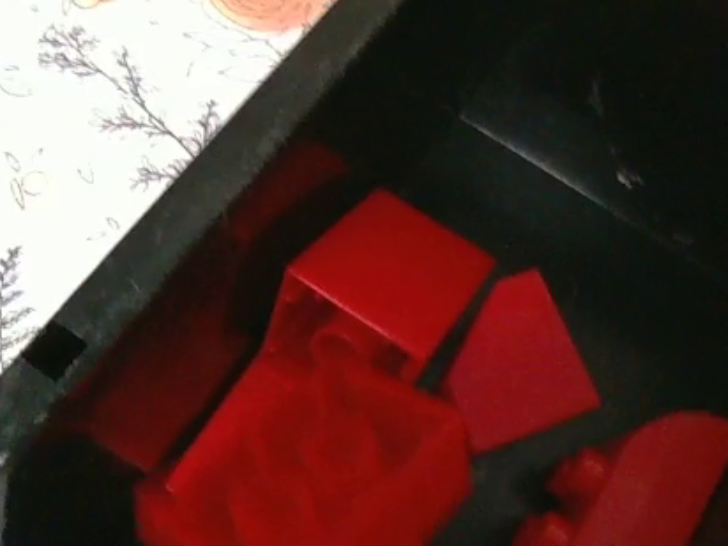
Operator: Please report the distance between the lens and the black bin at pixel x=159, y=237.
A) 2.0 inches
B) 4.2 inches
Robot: B)
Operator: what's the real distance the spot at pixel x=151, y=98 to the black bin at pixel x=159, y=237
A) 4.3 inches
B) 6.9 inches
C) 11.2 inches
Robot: A)
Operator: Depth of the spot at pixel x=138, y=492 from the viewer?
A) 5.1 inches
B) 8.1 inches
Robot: A)
